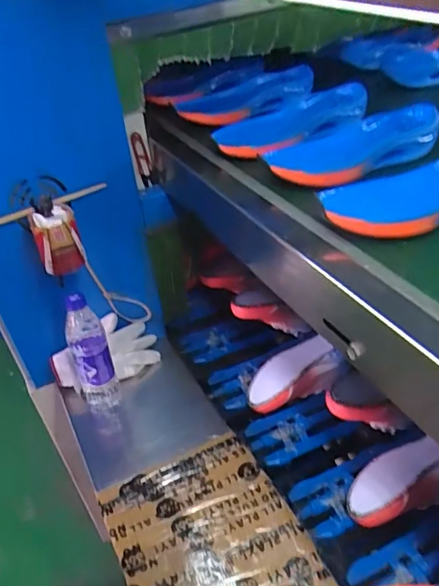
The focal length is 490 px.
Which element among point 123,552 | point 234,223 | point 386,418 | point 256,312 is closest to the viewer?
point 123,552

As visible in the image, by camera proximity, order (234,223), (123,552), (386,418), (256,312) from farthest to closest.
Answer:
(256,312), (234,223), (386,418), (123,552)

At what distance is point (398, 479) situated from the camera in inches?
27.27

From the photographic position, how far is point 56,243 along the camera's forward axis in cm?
72.4

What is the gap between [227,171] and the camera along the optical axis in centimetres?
71.5

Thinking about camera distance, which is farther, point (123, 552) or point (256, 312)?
point (256, 312)

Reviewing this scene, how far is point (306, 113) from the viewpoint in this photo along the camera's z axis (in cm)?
77.2

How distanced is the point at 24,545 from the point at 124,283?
118.6 cm

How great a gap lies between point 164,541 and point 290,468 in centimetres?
39.6

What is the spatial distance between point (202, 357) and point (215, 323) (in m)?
0.090

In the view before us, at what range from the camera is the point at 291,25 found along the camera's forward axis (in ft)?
2.748

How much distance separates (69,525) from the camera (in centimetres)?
158.7

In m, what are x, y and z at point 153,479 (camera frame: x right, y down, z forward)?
(-0.102, 0.289, 0.732)

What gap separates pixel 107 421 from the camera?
2.837 feet

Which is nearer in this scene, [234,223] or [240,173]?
[240,173]

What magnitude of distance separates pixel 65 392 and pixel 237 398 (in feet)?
1.043

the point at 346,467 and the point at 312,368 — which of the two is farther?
the point at 312,368

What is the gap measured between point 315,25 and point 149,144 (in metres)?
0.334

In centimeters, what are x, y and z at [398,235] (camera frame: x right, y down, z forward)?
(18.0, -5.6, 51.7)

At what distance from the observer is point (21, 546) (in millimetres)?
1593

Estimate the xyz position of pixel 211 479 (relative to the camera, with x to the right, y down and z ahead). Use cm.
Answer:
(-1.3, 28.5, 72.6)

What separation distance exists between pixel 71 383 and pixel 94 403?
5.5cm

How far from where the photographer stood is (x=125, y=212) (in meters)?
0.901
